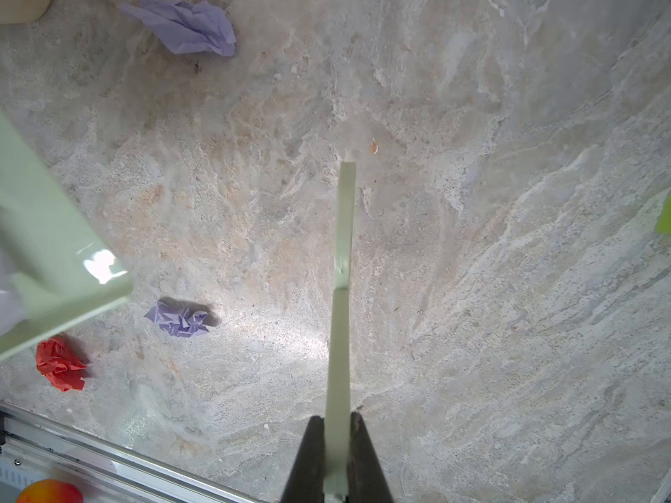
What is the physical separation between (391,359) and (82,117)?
39.1 centimetres

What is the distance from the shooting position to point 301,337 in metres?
0.29

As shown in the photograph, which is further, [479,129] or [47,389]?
[47,389]

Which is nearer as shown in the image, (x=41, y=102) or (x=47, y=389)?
(x=41, y=102)

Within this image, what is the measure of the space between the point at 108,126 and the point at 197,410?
1.004 feet

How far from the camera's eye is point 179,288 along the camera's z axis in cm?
30.5

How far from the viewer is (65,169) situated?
0.994 ft

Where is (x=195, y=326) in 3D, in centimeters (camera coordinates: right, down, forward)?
(-15.0, 7.6, 29.4)

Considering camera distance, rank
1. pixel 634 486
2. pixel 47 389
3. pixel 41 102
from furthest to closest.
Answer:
pixel 47 389 → pixel 41 102 → pixel 634 486

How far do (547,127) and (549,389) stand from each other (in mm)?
218

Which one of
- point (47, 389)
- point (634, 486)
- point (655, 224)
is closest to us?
point (655, 224)

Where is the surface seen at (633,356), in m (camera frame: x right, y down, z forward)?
(0.262, 0.087, 0.251)

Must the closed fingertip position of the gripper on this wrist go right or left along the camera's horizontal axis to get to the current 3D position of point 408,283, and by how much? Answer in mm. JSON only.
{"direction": "right", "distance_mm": 72}

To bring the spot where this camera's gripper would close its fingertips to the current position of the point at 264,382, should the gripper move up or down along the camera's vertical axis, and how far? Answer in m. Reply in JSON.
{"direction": "down", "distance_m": 0.081}

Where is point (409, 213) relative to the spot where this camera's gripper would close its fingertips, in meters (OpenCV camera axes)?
(0.070, -0.087, 0.170)

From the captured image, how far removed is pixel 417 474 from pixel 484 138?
0.32 m

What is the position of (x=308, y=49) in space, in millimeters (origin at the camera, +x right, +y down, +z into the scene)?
(-24, -160, 254)

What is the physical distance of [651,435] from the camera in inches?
10.13

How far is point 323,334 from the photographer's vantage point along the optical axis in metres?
0.29

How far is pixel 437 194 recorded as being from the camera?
10.05 inches

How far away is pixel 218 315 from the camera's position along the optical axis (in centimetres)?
30.3

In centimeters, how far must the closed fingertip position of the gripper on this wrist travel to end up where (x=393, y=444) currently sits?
25.6

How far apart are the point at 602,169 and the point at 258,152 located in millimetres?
288

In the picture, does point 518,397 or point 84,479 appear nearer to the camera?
point 518,397

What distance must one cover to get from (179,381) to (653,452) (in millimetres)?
488

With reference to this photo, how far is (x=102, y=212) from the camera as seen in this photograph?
304mm

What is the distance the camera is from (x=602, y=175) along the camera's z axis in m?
0.24
